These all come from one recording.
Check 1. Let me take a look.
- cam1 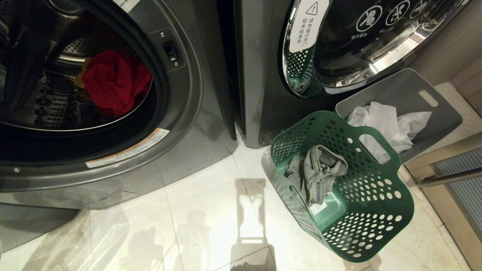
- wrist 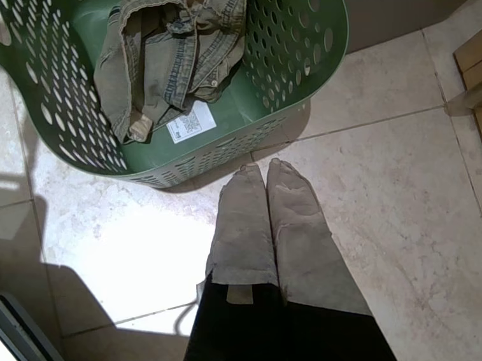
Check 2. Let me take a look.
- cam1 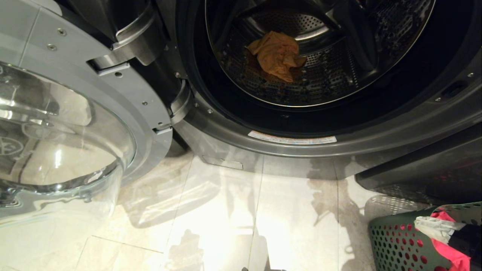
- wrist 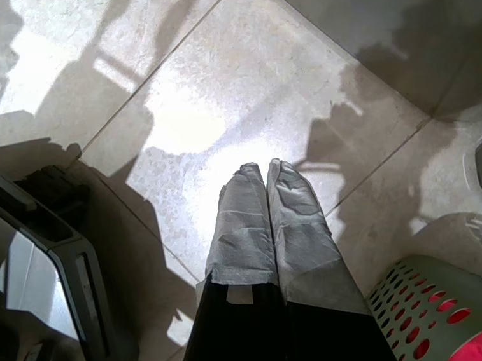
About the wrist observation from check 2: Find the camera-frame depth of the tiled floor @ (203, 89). The depth is 0.626 m.
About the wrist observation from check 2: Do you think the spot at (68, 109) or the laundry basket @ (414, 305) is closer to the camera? The laundry basket @ (414, 305) is closest.
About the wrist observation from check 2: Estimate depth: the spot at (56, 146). Close to 0.661 m.
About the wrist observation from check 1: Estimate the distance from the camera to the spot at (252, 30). It's roughly 0.563 m from the lens.
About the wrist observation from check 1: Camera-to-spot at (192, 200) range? Looks like 0.657 m.
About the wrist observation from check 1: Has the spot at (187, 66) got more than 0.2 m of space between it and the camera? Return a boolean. True
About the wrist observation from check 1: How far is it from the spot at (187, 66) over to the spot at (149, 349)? approx 0.424 m
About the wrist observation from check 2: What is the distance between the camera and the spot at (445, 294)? It's 0.381 m away.
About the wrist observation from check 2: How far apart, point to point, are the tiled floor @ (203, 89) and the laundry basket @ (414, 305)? Estimated: 0.411 m.
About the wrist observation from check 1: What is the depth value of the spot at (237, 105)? It's about 0.677 m away.
